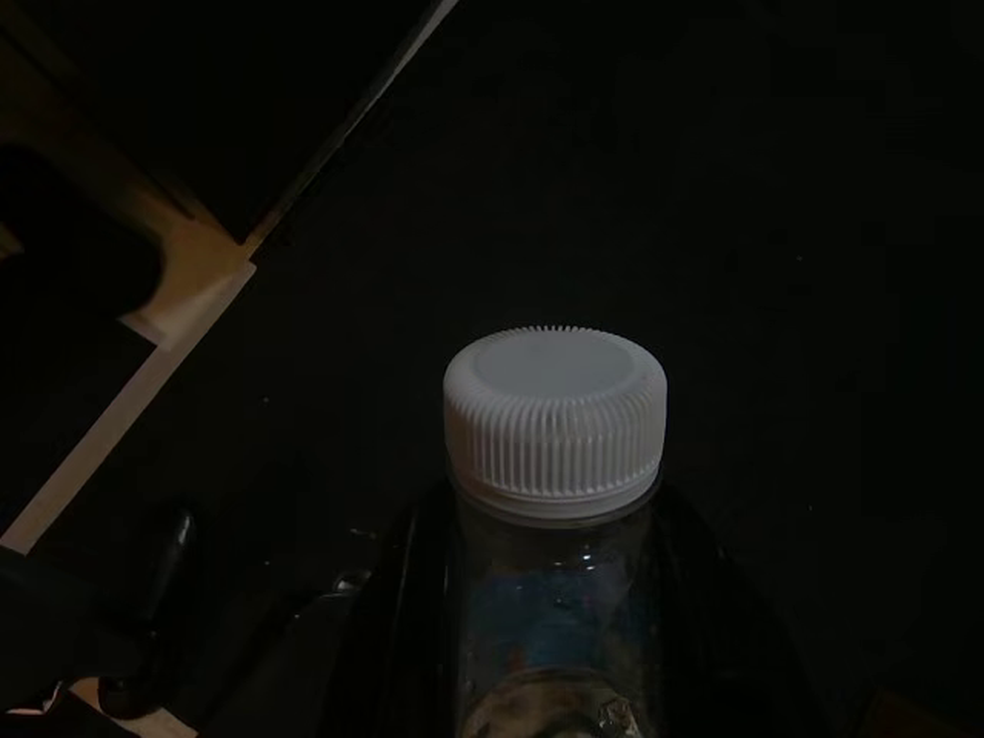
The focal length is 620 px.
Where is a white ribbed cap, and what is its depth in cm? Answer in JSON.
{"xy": [555, 411], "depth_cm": 6.7}
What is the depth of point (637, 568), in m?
0.08
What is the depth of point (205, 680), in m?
0.50
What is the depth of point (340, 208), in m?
0.58
